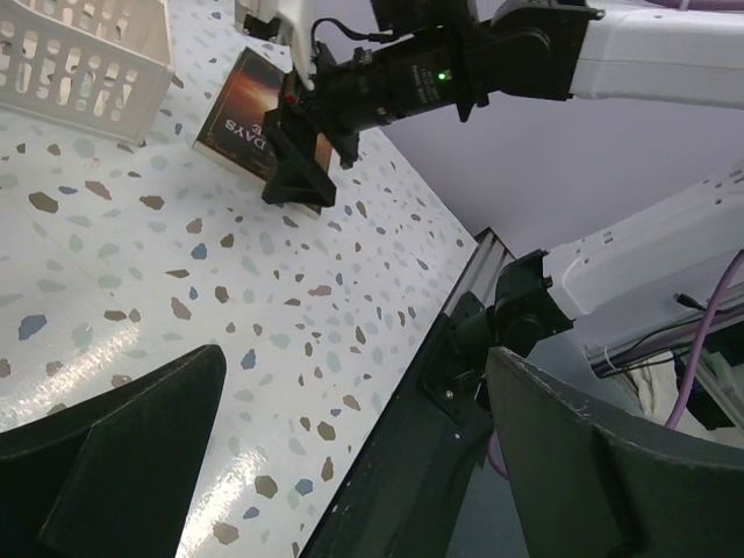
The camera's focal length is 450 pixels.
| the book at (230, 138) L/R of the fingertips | Left |
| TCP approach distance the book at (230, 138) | 342 mm |
